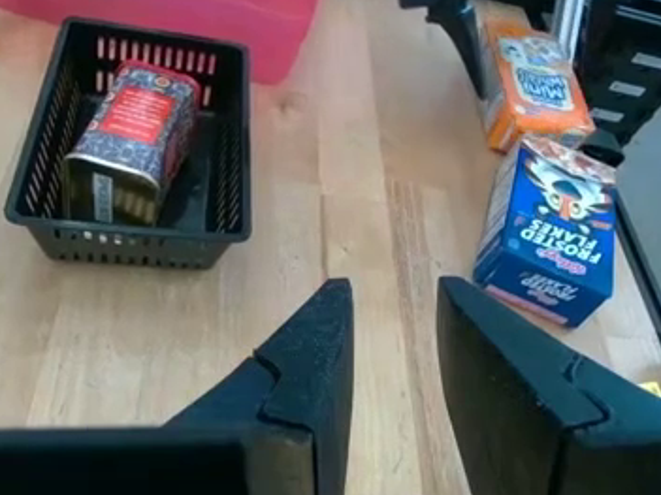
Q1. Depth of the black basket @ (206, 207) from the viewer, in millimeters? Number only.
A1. 364

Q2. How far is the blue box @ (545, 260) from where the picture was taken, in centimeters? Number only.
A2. 36

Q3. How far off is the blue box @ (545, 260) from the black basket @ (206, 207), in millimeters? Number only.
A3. 203

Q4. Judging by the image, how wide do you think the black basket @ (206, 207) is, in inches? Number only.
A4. 4

